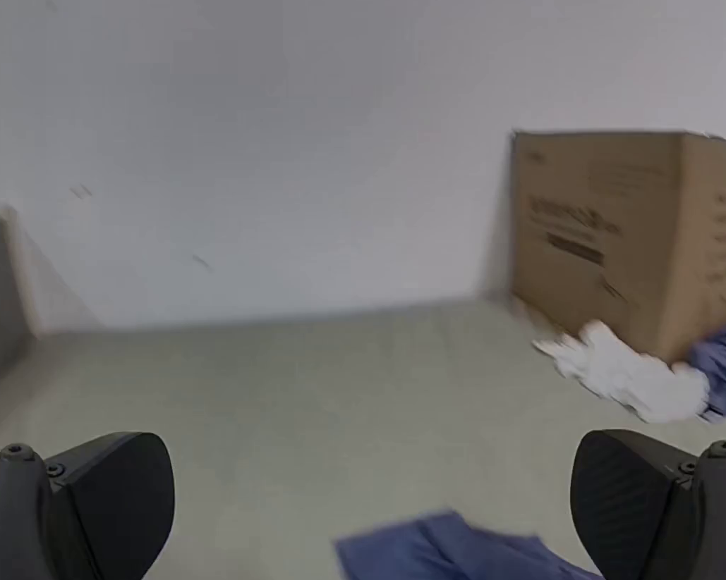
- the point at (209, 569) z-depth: 14.8 inches
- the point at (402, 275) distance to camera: 45.2 inches
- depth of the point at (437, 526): 17.2 inches
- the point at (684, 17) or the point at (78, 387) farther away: the point at (684, 17)
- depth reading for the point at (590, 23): 38.2 inches
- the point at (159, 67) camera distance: 33.0 inches
